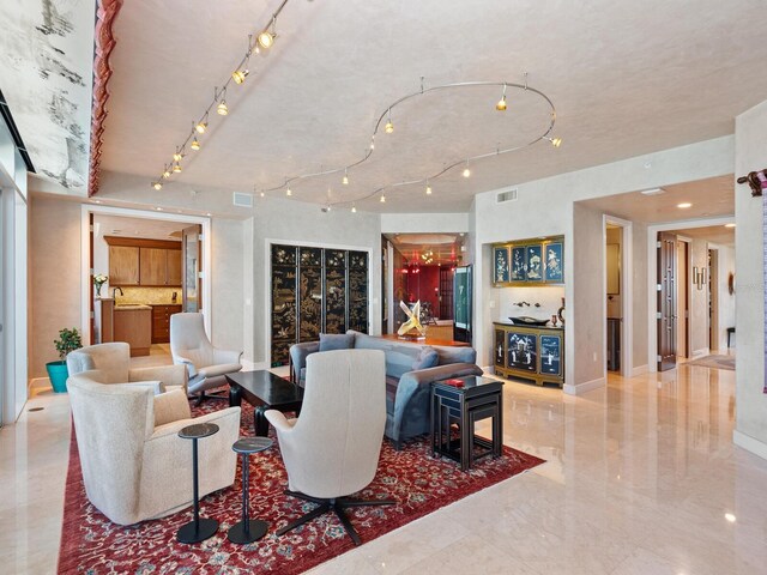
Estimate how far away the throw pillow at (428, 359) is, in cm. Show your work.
Edges: (417, 358), (439, 358)
True span ~ 21.8 cm
Span in the image = 439 - 417 = 22 px
Focal length ~ 400 px
Depth = focal length * true span / span in the image = 400 * 21.8 / 22 = 396.4 cm
